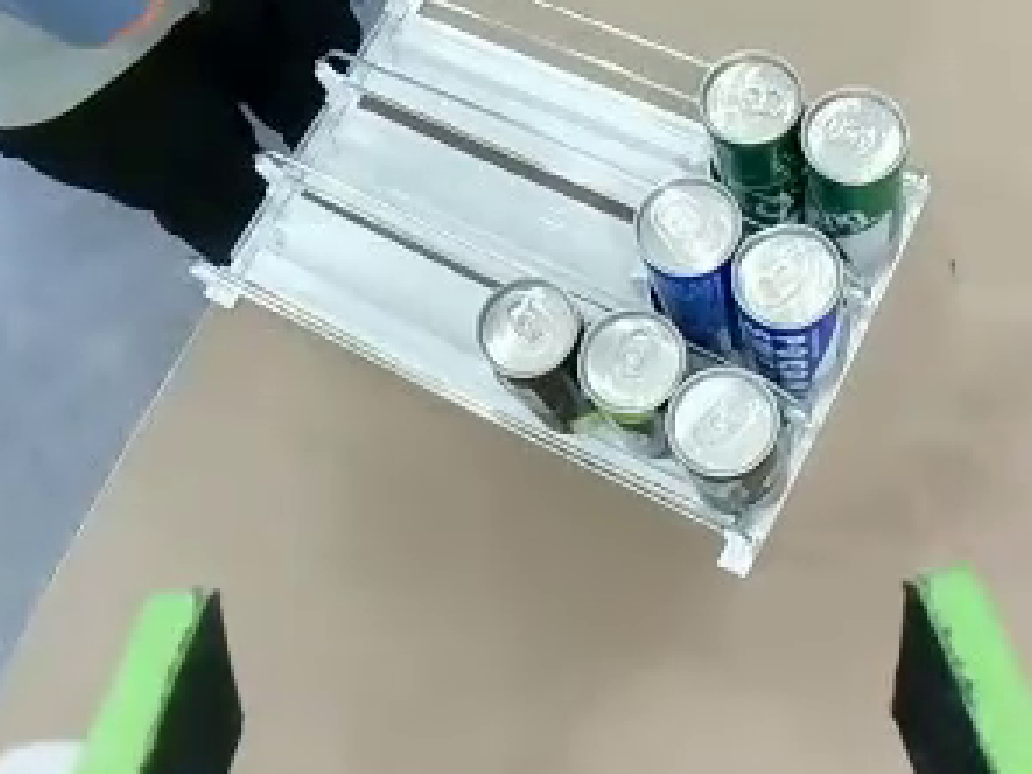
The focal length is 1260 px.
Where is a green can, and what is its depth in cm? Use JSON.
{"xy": [753, 96], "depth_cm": 61.0}
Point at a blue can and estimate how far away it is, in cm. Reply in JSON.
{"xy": [690, 218], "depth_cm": 59.0}
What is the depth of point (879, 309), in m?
0.700
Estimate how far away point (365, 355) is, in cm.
74.9
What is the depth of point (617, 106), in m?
0.777
